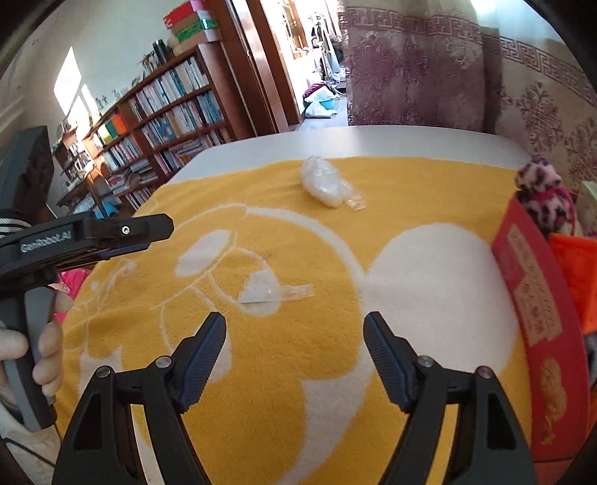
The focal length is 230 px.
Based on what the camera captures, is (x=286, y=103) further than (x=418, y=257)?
Yes

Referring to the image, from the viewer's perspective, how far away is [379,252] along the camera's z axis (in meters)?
0.183

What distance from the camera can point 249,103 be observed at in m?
1.185

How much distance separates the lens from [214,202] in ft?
0.997

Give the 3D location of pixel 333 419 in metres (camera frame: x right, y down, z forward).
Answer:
(0.023, 0.098, 0.108)

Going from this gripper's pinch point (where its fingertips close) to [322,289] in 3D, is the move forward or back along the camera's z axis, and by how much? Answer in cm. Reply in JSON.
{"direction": "forward", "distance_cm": 4.4}

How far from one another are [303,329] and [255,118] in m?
1.472

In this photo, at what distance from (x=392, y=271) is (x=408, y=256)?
2.2 centimetres

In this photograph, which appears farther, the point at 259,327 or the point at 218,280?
the point at 218,280

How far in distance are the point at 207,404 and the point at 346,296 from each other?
0.429 ft

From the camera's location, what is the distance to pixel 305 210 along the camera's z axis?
9.54 inches

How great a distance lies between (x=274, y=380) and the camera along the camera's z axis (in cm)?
13.4

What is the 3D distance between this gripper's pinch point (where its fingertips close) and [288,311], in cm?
4.0

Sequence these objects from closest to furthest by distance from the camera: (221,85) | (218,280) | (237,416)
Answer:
1. (237,416)
2. (218,280)
3. (221,85)

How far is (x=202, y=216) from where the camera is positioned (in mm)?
289

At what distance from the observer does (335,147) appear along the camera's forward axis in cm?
34.3

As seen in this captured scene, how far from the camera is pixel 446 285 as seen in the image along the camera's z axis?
14.5 cm

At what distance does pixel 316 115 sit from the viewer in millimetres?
2450

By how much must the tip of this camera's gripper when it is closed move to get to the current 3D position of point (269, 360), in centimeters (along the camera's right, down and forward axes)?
(-1.8, 3.7, 1.6)

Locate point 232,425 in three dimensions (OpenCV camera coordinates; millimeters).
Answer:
(-41, 113, 116)

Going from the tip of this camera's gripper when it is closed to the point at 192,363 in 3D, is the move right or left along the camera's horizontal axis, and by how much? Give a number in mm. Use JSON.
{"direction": "left", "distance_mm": 40}

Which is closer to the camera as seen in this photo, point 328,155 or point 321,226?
point 321,226

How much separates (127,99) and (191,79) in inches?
23.72

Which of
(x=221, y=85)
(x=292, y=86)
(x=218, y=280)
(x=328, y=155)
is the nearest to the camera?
(x=218, y=280)

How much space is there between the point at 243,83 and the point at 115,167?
1481mm

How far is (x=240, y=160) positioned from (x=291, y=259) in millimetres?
288

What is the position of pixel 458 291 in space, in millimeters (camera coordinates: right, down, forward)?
(124, 28, 139)
